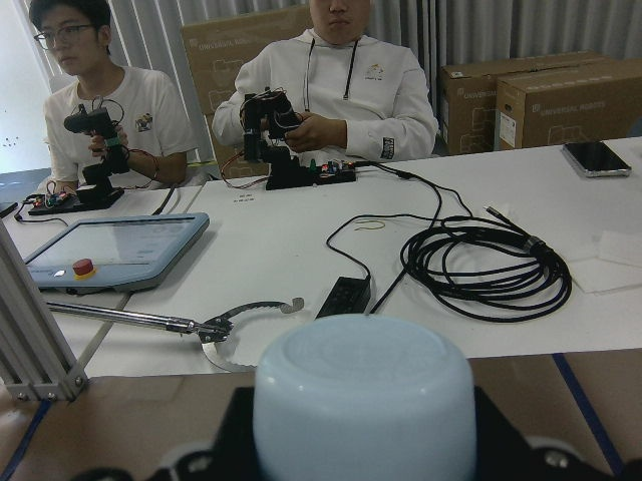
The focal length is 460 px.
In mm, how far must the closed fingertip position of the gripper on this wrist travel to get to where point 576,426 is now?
281

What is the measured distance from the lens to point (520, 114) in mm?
2306

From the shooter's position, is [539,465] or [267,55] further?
[267,55]

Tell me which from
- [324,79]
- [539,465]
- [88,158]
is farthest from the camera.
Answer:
[88,158]

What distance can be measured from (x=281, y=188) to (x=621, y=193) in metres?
0.639

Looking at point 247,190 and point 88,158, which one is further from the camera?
point 88,158

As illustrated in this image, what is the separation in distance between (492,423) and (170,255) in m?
0.688

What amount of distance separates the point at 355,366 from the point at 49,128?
1550 millimetres

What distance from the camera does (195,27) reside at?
244.8 cm

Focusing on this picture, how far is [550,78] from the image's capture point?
92.40 inches

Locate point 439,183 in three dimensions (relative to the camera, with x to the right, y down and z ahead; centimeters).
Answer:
(22.5, -10.7, 92.0)

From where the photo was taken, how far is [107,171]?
1029 mm

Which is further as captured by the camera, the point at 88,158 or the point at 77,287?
the point at 88,158

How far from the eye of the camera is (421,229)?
30.68 inches

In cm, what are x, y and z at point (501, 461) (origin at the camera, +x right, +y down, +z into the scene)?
(4.4, 5.7, 11.8)

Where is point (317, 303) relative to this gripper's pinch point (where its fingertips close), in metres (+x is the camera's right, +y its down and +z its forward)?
(-0.023, 0.031, 0.487)

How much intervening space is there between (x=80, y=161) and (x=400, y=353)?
150.2 cm

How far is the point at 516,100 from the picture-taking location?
233.4 centimetres

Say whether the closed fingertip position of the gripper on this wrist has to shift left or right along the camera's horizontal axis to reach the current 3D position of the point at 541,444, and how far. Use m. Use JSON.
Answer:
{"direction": "right", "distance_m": 0.150}

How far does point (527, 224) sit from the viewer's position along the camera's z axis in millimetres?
751

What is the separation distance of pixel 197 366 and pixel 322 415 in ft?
1.628

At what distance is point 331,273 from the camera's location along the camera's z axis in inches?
27.68

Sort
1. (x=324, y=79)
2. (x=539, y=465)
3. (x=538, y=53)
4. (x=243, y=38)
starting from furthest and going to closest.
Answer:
(x=538, y=53), (x=243, y=38), (x=324, y=79), (x=539, y=465)

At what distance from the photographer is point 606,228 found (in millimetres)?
712

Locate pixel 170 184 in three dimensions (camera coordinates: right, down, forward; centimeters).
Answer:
(-44.5, -15.0, 131.9)

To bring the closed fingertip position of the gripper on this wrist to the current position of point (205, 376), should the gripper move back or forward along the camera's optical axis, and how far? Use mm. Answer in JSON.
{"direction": "forward", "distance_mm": 293}

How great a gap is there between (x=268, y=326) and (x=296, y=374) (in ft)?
1.669
